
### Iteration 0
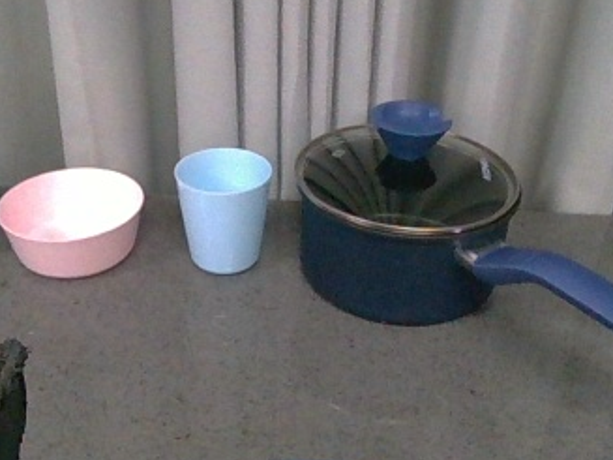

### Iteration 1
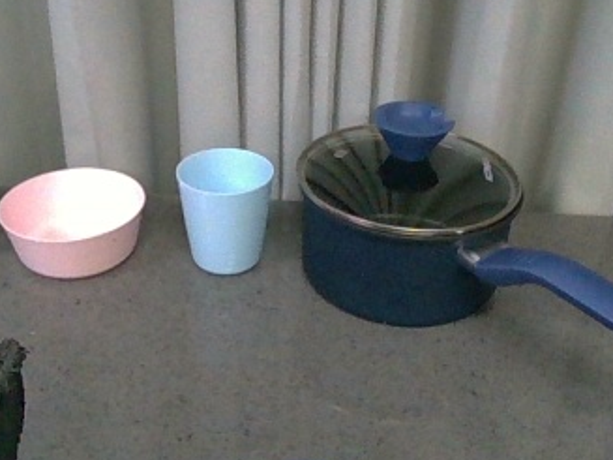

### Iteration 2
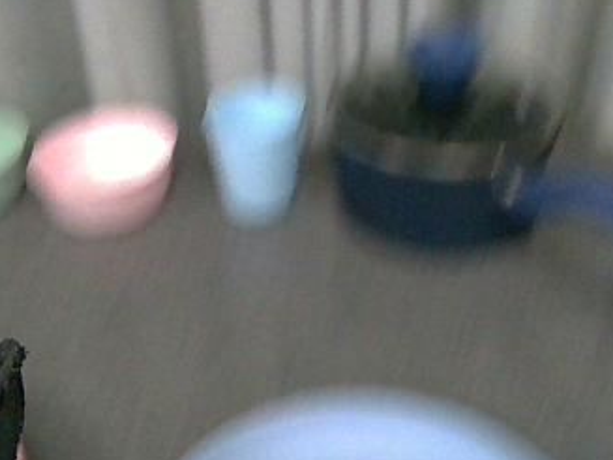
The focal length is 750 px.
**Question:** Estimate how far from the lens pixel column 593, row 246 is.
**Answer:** 0.540 m

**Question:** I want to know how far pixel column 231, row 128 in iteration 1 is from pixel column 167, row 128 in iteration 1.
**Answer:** 0.073 m

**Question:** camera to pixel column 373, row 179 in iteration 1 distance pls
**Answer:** 0.581 m

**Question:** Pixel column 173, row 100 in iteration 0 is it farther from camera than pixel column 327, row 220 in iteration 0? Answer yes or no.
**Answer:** yes

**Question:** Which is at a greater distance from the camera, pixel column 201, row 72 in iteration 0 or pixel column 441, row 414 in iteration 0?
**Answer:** pixel column 201, row 72 in iteration 0

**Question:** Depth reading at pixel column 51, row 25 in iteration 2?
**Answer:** 0.676 m

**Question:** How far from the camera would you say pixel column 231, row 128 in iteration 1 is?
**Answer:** 0.668 m

